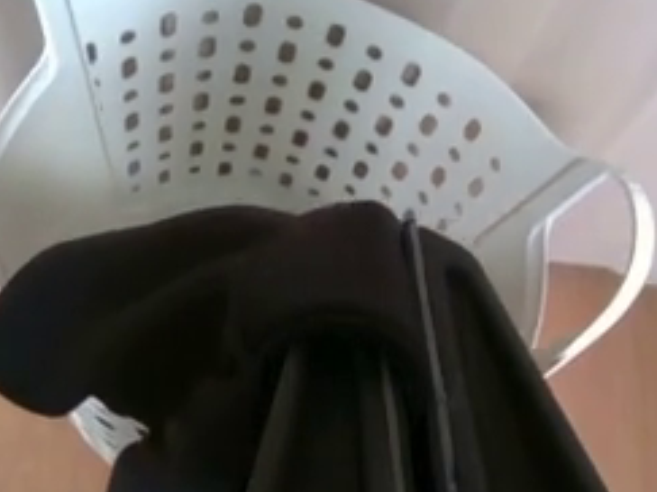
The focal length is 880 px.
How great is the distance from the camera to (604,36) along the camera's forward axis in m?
0.683

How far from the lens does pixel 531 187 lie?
698 millimetres

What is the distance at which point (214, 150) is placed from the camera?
0.854m

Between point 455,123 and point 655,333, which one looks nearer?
point 455,123

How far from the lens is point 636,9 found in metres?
0.654

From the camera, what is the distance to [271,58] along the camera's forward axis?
2.508 feet

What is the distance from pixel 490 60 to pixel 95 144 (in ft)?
1.105

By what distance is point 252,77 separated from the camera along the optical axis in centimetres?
78.3

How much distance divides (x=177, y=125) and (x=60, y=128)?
13.4 cm

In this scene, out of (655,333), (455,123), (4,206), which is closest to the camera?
(4,206)

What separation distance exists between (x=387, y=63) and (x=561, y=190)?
0.610 feet

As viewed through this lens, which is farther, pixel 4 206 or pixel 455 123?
pixel 455 123

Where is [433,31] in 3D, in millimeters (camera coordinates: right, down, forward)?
(85, -170, 713)

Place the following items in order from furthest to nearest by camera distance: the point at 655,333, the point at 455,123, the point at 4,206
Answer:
the point at 655,333, the point at 455,123, the point at 4,206

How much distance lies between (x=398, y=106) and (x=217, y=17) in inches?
6.70

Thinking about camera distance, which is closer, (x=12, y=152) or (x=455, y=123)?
(x=12, y=152)

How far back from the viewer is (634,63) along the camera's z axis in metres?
0.700

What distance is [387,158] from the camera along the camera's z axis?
81.4 cm

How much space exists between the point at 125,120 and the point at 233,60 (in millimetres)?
106

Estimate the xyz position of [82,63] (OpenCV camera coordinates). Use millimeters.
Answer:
(-185, -136, 670)

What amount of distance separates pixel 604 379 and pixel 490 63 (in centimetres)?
40.7

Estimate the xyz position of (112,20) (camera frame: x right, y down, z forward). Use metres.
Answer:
(-0.160, -0.167, 0.664)

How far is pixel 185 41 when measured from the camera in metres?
0.723
